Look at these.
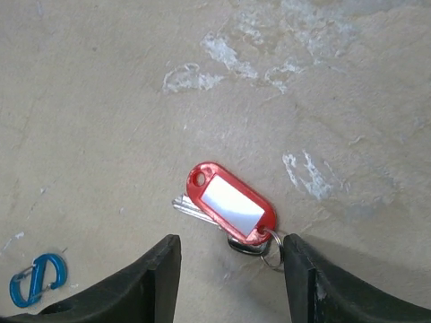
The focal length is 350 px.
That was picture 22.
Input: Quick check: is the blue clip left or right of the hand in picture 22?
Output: left
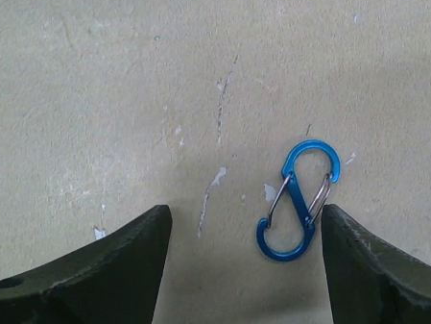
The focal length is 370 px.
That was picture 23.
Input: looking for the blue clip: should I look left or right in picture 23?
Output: right
